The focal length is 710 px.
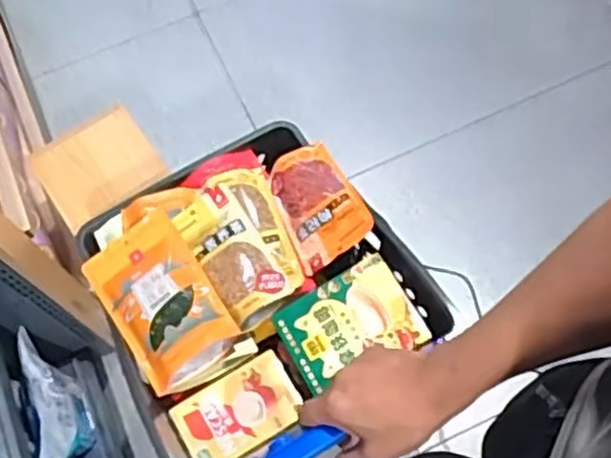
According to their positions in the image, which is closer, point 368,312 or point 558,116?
point 368,312

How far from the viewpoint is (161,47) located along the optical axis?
167.0cm

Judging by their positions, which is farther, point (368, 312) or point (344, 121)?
point (344, 121)

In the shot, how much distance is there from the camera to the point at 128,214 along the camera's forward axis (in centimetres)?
99.6

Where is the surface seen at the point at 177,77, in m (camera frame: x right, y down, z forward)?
(-0.309, -0.364, 1.700)

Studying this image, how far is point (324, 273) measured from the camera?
0.98m

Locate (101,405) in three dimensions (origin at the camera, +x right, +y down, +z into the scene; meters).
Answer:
(-0.378, 0.328, 1.311)

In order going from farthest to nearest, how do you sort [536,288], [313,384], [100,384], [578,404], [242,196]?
[100,384], [242,196], [313,384], [578,404], [536,288]

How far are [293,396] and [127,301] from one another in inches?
9.88

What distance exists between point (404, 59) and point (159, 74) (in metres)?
0.60

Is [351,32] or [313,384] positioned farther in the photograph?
[351,32]

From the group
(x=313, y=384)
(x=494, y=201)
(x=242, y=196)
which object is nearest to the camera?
(x=313, y=384)

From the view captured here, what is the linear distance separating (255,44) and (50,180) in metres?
0.67

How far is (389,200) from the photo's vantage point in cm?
156.5

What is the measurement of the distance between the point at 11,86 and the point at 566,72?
1.26m

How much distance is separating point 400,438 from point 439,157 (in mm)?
1154

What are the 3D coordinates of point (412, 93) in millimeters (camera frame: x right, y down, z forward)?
(260, -330, 1710)

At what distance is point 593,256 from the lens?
45.6cm

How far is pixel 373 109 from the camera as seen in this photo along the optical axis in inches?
67.90

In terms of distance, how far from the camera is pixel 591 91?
166.0 centimetres

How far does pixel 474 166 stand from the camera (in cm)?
163.7

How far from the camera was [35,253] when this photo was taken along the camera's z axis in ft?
3.53

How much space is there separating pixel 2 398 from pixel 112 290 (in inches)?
10.14
